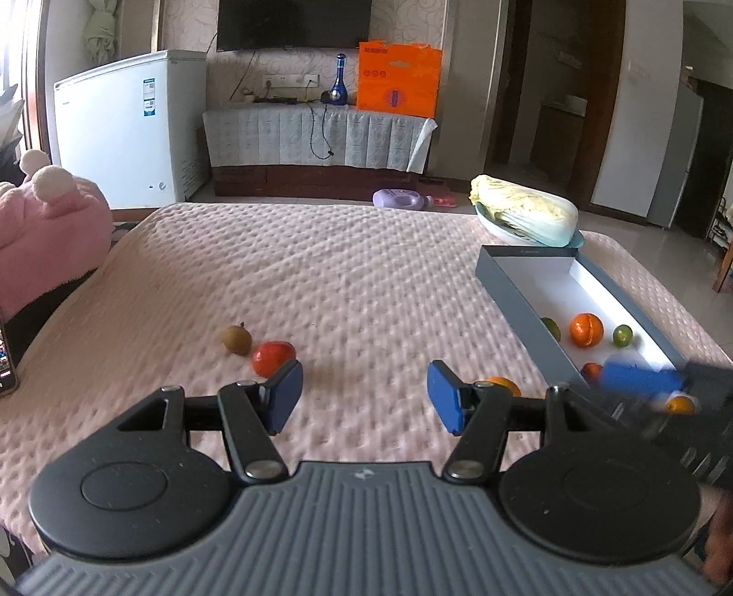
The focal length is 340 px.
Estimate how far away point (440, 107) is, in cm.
188.0
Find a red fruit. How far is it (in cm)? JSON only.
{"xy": [270, 355], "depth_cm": 25.3}
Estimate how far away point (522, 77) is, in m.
2.66
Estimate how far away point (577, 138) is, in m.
2.36
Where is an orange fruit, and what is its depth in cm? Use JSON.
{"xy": [586, 328], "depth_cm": 30.4}
